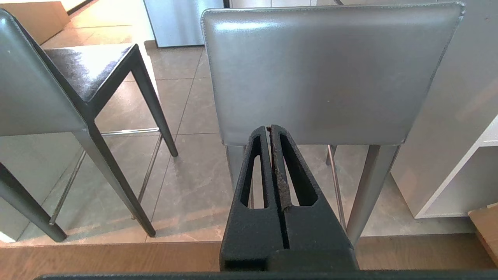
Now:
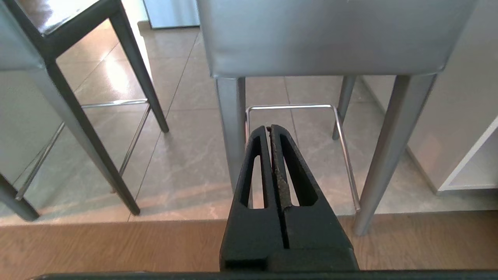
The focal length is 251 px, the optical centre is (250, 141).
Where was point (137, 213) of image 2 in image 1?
[153, 234]
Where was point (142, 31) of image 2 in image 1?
[149, 50]
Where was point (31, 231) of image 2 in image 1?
[60, 251]
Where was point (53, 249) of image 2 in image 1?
[81, 267]
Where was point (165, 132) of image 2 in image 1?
[175, 156]
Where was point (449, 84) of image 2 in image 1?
[423, 129]
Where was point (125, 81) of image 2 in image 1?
[135, 103]
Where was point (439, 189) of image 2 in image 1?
[415, 217]
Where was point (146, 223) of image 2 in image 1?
[161, 244]
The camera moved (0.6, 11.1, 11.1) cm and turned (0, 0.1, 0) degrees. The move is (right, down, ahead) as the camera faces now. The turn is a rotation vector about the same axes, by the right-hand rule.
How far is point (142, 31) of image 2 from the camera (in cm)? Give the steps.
In image 1: (149, 50)
Lens distortion: small
Without the rotation = (149, 50) rotated by (0, -0.1, 0) degrees = (148, 50)
Disparity in y = 50 - 31 = 19 px
Pixels from centre = 50 - 141 = -91 px
Depth = (focal length × move down - pixels from centre × move ahead) / disparity = (251 × 11.1 - (-91) × 11.1) / 19 = (2786.1 - (-1010.1)) / 19 = 3796.2 / 19 = 199.8 cm
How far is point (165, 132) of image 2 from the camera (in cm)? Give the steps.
In image 1: (175, 156)
Lens distortion: small
Without the rotation = (175, 156) rotated by (0, -0.1, 0) degrees = (175, 156)
Disparity in y = 156 - 132 = 24 px
Pixels from centre = 156 - 141 = 15 px
Depth = (focal length × move down - pixels from centre × move ahead) / disparity = (251 × 11.1 - 15 × 11.1) / 24 = (2786.1 - 166.5) / 24 = 2619.6 / 24 = 109.1 cm
